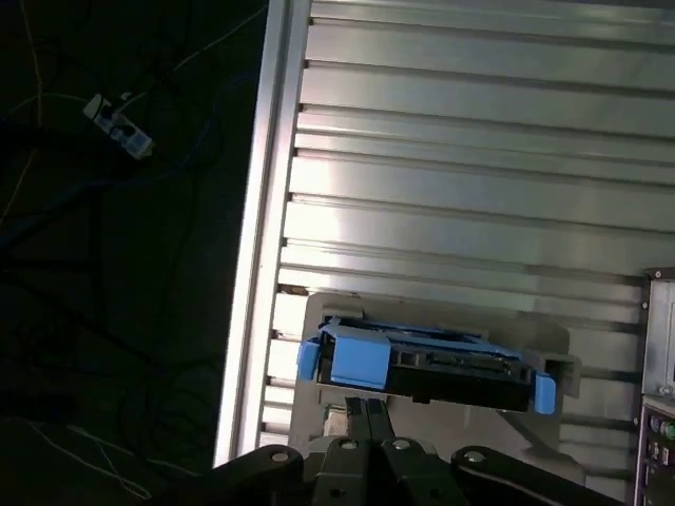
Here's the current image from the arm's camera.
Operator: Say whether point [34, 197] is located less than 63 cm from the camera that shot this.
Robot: No.
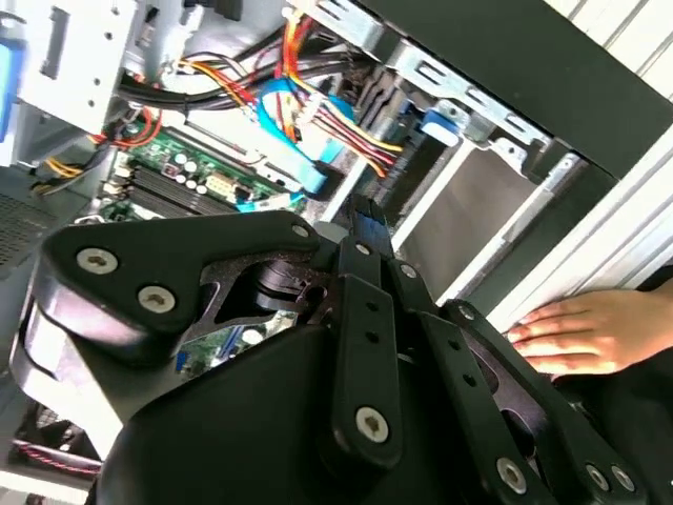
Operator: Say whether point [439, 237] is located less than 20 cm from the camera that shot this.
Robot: No.
